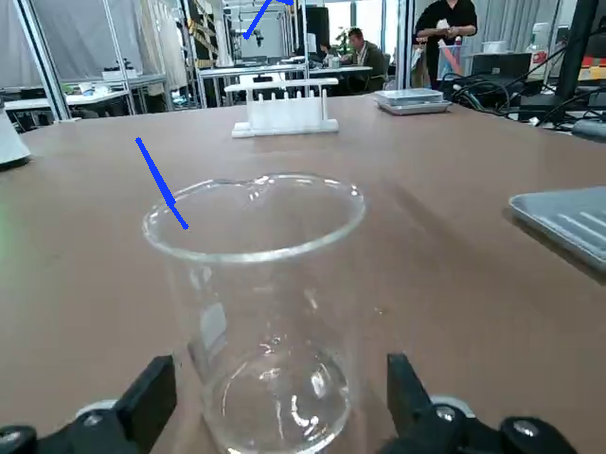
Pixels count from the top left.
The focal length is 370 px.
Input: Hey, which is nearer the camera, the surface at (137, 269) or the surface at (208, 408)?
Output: The surface at (208, 408).
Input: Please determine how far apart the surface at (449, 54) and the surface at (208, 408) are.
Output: Roughly 127.4 centimeters.
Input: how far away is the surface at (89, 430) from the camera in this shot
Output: Roughly 9.2 centimeters.
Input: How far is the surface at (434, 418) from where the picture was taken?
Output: Roughly 9.4 centimeters.
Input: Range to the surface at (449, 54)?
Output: Roughly 115.1 centimeters.
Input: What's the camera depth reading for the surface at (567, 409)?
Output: Roughly 15.7 centimeters.
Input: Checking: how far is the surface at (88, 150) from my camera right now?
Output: Roughly 74.4 centimeters.
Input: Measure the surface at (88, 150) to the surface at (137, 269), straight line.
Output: Roughly 58.2 centimeters.
